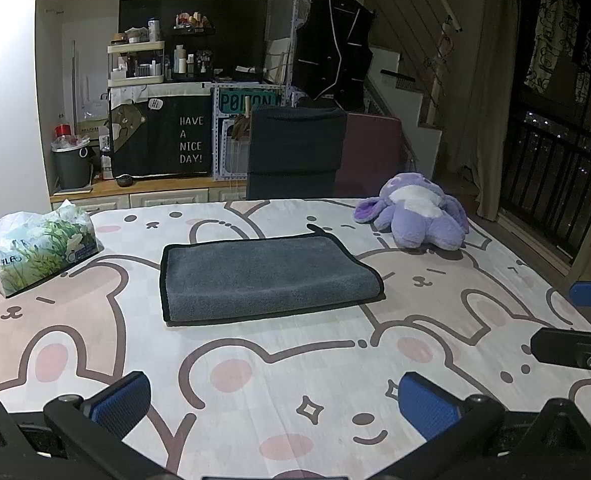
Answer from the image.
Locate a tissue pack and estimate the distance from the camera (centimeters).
(41, 246), 45.1 cm
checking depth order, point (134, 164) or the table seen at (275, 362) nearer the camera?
table seen at (275, 362)
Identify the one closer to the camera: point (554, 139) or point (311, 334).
point (311, 334)
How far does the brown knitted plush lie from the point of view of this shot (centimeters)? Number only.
Not in frame.
